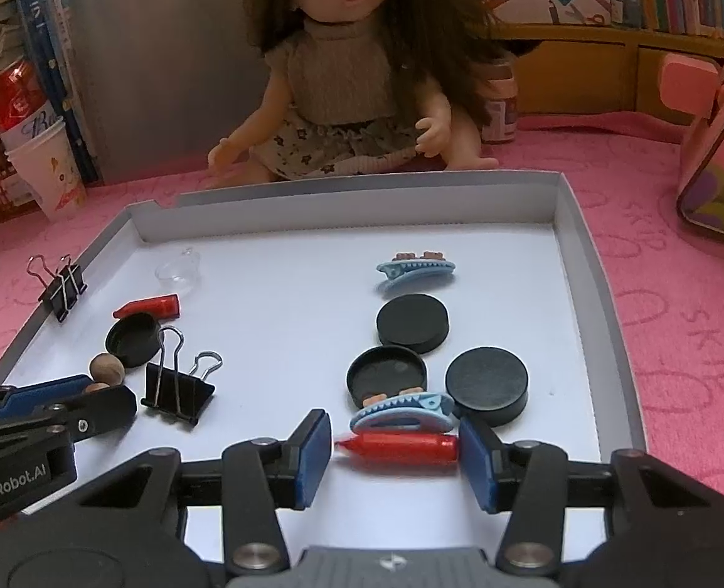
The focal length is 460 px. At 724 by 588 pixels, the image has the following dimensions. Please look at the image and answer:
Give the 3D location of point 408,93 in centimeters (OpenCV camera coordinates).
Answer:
(3.1, -14.2, 31.0)

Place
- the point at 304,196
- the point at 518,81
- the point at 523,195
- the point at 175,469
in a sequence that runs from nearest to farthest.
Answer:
the point at 175,469 → the point at 523,195 → the point at 304,196 → the point at 518,81

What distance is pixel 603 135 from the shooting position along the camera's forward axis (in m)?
0.349

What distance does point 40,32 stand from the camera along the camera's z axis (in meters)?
0.359

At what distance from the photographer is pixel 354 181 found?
10.88 inches

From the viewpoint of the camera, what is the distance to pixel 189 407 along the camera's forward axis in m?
0.194

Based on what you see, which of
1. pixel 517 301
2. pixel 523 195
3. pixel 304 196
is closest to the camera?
pixel 517 301

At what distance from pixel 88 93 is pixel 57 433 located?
0.441 meters

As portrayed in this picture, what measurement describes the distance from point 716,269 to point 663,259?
34mm

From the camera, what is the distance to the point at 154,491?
2.81 inches

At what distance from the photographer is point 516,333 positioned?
204 millimetres

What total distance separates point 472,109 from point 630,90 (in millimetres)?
167

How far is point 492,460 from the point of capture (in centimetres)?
9.8

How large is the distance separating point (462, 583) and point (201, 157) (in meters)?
0.452

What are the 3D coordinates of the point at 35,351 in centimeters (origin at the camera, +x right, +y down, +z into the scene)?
(-19.6, 3.2, 22.9)

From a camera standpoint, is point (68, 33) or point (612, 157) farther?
point (68, 33)

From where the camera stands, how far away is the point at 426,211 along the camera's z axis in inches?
10.77

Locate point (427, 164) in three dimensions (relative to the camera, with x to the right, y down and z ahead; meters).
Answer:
(0.047, -0.095, 0.334)

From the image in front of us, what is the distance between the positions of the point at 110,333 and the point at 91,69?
34.6cm

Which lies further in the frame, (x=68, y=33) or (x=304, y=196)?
(x=68, y=33)

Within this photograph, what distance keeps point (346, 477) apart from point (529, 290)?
12.6 cm

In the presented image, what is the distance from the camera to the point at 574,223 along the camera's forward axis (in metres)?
0.217

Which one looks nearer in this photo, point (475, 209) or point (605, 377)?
point (605, 377)
